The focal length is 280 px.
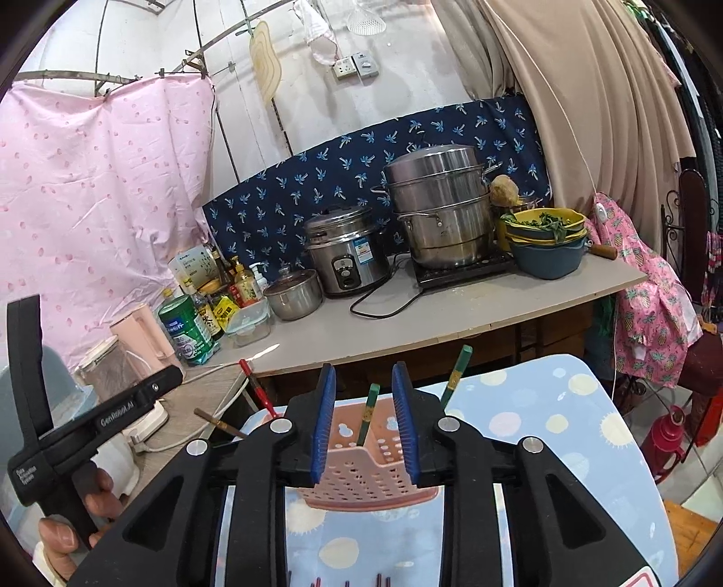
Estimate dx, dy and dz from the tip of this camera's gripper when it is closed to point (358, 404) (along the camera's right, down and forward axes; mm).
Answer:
(-6, 74, 164)

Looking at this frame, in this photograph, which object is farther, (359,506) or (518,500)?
(359,506)

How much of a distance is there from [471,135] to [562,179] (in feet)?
1.244

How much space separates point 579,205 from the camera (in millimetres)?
770

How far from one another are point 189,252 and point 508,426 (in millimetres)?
1216

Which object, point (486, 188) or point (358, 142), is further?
point (358, 142)

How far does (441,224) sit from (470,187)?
0.126 m

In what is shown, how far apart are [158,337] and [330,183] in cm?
79.4

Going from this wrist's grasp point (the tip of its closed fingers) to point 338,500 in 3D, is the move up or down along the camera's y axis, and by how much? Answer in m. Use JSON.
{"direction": "down", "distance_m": 0.213}

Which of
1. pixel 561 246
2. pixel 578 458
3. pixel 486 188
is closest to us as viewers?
pixel 578 458

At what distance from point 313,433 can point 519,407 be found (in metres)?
0.392

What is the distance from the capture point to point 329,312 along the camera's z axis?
83.5cm

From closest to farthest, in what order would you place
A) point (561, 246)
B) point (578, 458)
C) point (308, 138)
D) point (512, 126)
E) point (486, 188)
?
point (578, 458) < point (561, 246) < point (486, 188) < point (512, 126) < point (308, 138)

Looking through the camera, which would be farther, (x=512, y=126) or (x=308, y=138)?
(x=308, y=138)

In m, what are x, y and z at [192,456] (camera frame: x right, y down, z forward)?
(-0.048, 0.043, 0.059)

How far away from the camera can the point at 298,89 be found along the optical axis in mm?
922

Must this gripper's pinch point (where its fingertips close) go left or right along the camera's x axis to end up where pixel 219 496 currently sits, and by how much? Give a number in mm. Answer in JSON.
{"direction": "left", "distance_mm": 44}

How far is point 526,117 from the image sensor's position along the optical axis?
75.1cm

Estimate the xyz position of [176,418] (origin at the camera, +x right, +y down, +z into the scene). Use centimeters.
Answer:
(-42.0, 25.8, 48.6)

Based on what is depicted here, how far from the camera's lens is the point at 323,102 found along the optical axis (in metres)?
0.947

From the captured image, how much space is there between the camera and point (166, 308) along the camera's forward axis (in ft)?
2.357

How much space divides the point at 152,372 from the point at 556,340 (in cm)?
110.8

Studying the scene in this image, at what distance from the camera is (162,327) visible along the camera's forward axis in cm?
72.7

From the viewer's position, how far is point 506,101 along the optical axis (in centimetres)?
75.7

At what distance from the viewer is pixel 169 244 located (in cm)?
90.0

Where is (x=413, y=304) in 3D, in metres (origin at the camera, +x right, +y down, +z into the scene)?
(0.130, 0.002, 0.717)

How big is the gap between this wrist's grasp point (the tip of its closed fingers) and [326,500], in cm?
28.2
